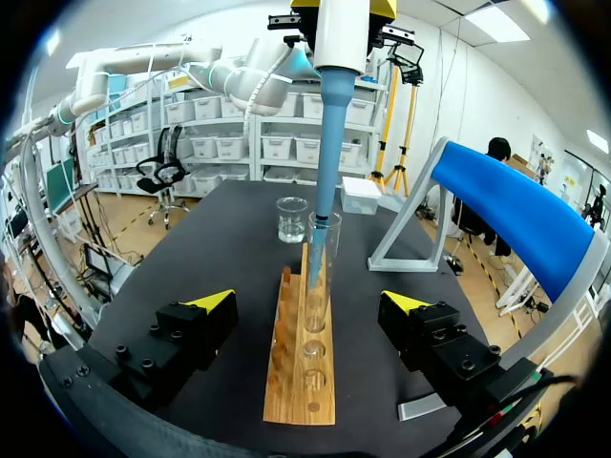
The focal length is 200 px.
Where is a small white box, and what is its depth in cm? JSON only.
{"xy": [361, 195], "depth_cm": 54.7}
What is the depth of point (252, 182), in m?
0.725
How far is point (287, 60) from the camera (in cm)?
26.2
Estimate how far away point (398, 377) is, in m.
0.190
